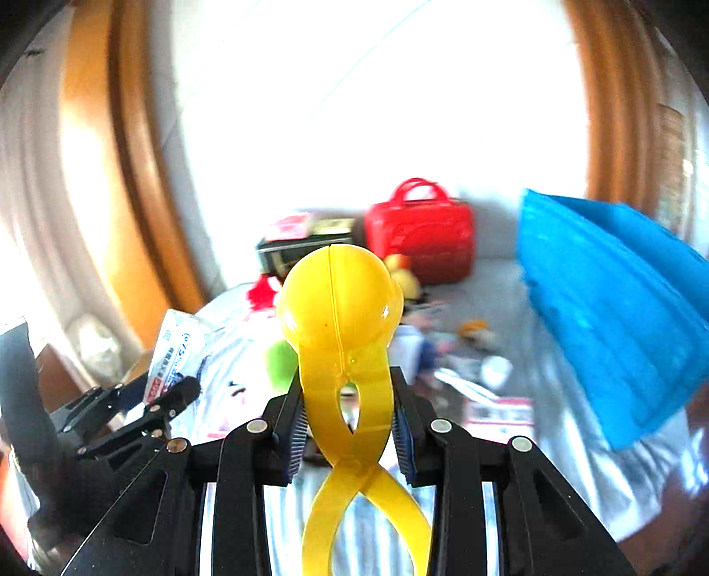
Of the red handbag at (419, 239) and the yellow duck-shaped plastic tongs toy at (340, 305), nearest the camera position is the yellow duck-shaped plastic tongs toy.
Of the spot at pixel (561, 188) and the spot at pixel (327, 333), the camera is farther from the spot at pixel (561, 188).
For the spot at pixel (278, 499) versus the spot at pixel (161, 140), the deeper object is the spot at pixel (161, 140).
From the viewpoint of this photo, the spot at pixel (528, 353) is 56.7 centimetres away.
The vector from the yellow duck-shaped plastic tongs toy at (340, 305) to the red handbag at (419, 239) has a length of 59.2 centimetres.
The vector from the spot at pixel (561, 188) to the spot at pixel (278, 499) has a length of 116.5 centimetres.
